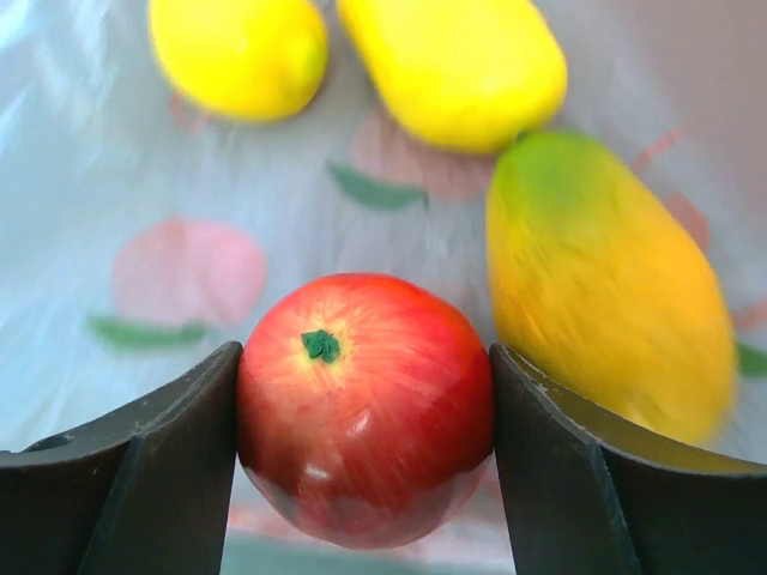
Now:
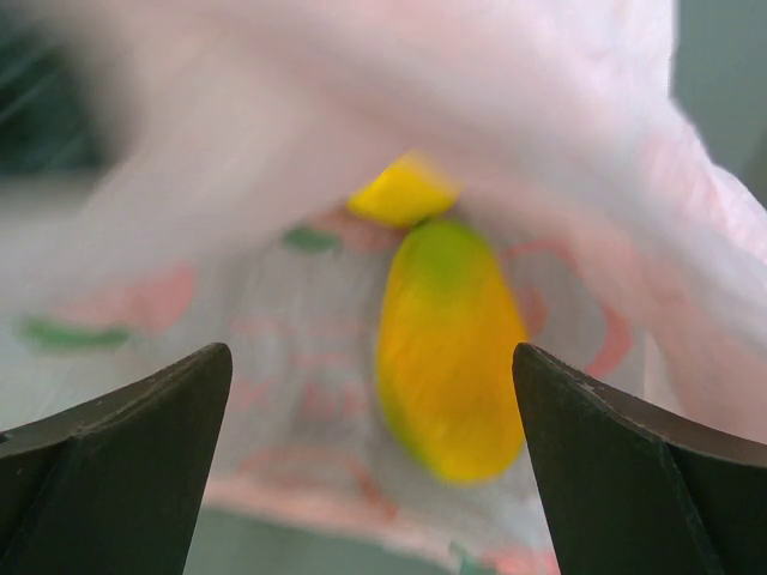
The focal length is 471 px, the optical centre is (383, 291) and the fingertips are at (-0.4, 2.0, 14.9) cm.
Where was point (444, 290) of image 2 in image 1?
[563, 210]
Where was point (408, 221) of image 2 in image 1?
[500, 141]
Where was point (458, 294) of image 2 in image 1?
[585, 213]
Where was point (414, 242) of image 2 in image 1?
[510, 163]
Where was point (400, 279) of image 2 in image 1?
[503, 212]
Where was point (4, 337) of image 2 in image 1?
[81, 341]
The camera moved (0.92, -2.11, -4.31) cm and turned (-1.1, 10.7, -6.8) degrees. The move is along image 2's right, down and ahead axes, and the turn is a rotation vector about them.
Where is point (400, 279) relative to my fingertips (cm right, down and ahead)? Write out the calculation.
Match in image 1: (503, 212)
Lens distortion: small
Corrected for the turn = (503, 212) rotated by (1.1, -10.7, 6.8) degrees = (422, 214)
Shift in y = 214 - 279 = -65 px
Pixels from centre = 214 - 291 = -77 px
Depth = (focal length * move down - pixels from centre * move ahead) / shift = (471 * (-2.11) - (-77) * (-4.31)) / (-65) = (-993.81 - 331.87) / (-65) = -1325.68 / (-65) = 20.4 cm
Right of the camera = (x - centre x) * depth / focal length = (400 - 383) * 20.4 / 471 = 0.7 cm
Down from the camera = (y - centre y) * depth / focal length = (279 - 291) * 20.4 / 471 = -0.5 cm
Offset = (right, down, depth) - fingertips = (0.7, -0.5, 20.4) - (-0.4, 2.0, 14.9) = (1.1, -2.5, 5.5) cm
Between the fingers? no
